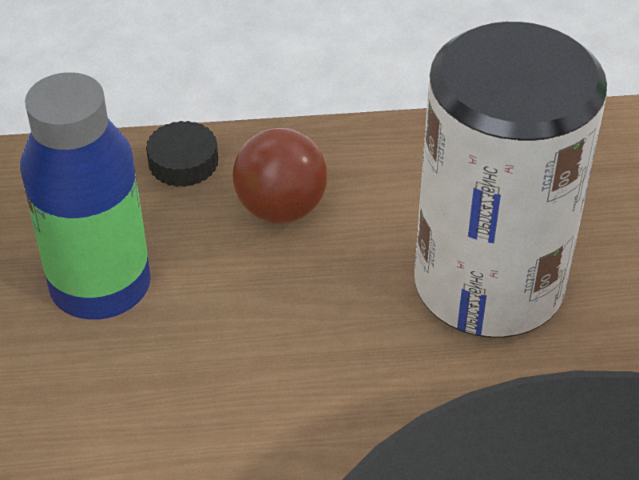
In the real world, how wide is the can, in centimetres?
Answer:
The true width of the can is 6.4 centimeters.
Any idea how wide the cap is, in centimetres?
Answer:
The physical width of the cap comes out to 3.3 centimeters.
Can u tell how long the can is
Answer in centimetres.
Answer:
End to end, the can spans about 13.2 centimeters.
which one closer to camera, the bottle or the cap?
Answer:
Of the bottle and the cap, the camera is closer to the bottle.
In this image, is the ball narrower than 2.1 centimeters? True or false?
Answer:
False
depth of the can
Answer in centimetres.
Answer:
In this image, the depth of the can is roughly 48.4 centimeters.
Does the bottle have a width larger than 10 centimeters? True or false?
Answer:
False
